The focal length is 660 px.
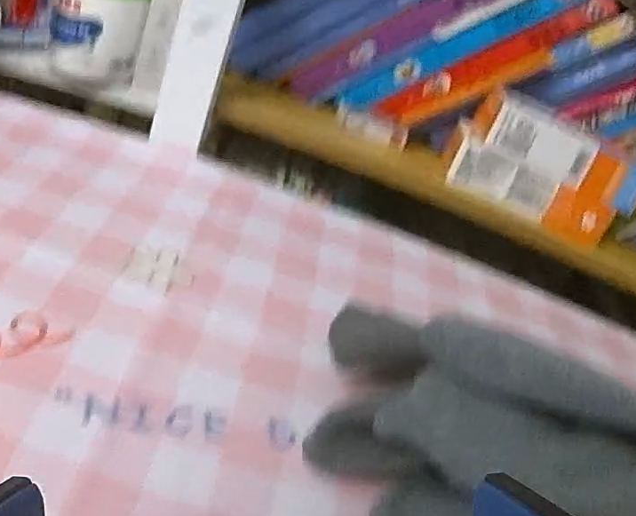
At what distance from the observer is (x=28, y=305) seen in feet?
0.971

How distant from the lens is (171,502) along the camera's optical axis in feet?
0.777

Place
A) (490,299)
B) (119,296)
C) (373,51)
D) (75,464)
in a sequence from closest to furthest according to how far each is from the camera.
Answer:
(75,464)
(119,296)
(490,299)
(373,51)

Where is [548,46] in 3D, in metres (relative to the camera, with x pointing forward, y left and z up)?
(0.503, -0.189, 0.174)

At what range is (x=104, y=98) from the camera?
53.3cm

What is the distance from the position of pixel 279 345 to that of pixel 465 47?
0.307 meters

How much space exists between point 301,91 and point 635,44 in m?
0.286

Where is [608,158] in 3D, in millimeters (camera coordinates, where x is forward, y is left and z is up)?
(483, -227, 81)

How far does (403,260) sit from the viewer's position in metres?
0.460

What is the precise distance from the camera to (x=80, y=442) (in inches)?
9.55

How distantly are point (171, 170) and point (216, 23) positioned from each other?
10.8 centimetres

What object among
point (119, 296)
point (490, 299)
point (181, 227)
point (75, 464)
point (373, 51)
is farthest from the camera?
point (373, 51)

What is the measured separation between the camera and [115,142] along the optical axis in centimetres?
46.1

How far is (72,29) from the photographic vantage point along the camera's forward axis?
0.497 m

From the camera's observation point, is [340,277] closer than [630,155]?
Yes

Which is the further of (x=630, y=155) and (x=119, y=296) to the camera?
(x=630, y=155)

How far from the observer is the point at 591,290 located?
22.65 inches

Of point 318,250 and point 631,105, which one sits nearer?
point 318,250

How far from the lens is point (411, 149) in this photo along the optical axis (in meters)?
0.535

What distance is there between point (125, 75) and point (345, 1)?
0.193 meters

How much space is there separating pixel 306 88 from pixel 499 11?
17.0 centimetres

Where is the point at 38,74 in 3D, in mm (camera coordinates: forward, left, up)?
(527, 238, 164)

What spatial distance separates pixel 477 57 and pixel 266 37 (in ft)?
0.559
